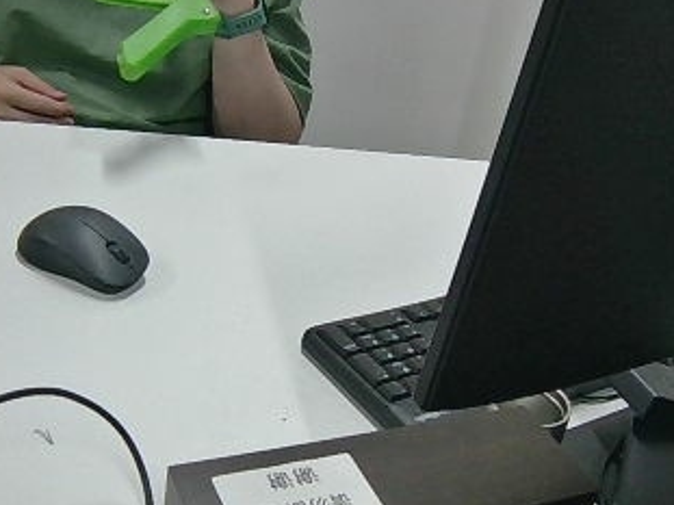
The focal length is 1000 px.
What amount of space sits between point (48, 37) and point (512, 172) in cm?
87.1

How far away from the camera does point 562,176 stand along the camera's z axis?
0.43 m

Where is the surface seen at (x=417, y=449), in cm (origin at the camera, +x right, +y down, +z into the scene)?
(4.5, 11.2, 56.3)

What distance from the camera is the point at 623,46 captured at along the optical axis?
0.40 m

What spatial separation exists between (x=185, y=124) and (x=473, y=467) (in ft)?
2.52

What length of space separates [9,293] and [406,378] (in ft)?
0.99

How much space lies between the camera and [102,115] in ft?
3.85

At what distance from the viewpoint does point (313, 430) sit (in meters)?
0.67

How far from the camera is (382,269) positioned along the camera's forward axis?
87.6 cm

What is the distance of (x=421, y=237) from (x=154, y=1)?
390 millimetres

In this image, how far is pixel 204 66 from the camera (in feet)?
3.90

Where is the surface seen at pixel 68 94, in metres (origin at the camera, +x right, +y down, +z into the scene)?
(-0.305, -0.180, 1.166)

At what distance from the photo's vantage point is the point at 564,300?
0.48 metres

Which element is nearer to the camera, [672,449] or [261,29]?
[672,449]

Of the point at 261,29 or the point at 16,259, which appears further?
the point at 261,29

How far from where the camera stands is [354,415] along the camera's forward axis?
27.29 inches

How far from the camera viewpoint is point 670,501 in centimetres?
59.9

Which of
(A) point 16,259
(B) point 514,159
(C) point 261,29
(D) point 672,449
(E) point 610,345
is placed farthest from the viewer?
(C) point 261,29

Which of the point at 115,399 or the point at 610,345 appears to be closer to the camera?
the point at 610,345

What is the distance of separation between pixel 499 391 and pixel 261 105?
76.4 centimetres

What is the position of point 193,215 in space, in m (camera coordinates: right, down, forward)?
(-0.128, -0.033, 0.909)

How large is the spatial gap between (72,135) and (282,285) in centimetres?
31.8

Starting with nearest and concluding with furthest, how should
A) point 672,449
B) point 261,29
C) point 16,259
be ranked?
point 672,449 → point 16,259 → point 261,29
